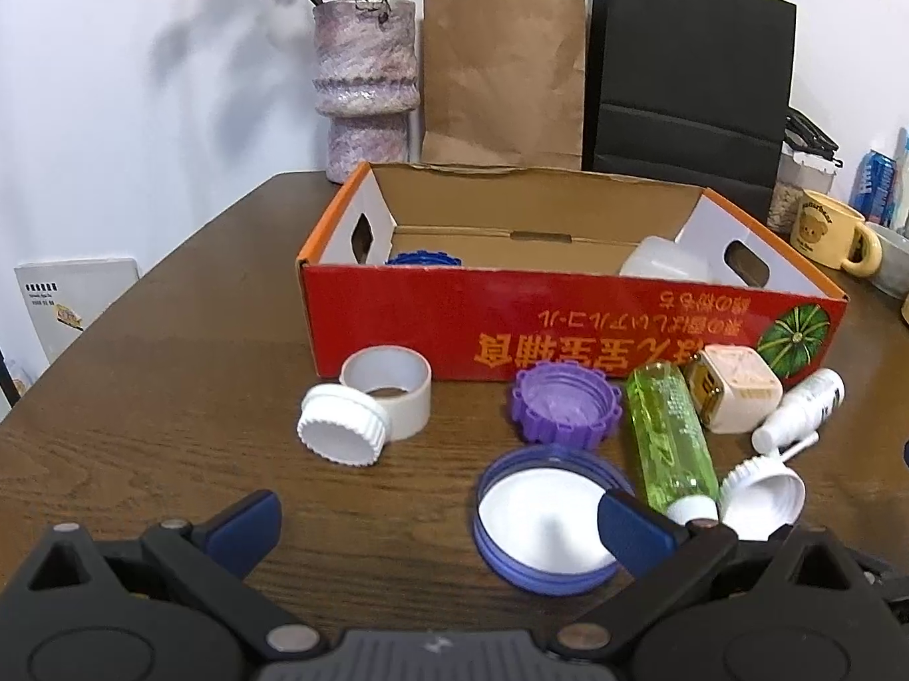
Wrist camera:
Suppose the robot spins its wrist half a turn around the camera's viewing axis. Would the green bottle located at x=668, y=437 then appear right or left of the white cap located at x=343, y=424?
left
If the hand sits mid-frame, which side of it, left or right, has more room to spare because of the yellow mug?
left
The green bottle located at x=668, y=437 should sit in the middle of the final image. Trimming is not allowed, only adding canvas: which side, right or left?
right
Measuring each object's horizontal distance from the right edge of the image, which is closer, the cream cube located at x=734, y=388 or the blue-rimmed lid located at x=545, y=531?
the cream cube
